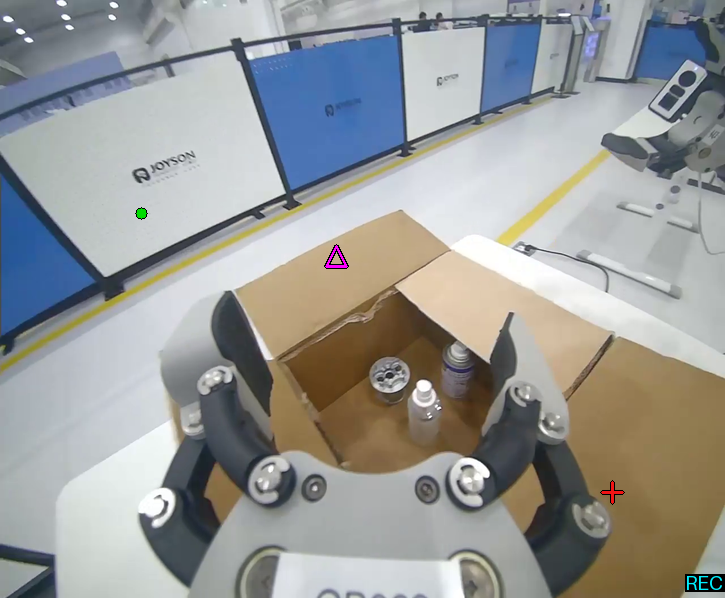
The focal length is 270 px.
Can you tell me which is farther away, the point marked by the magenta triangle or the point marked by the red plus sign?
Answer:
The point marked by the magenta triangle is further away.
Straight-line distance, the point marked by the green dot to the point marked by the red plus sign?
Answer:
Approximately 241.5 cm.
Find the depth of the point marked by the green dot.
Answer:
173.2 cm, roughly.
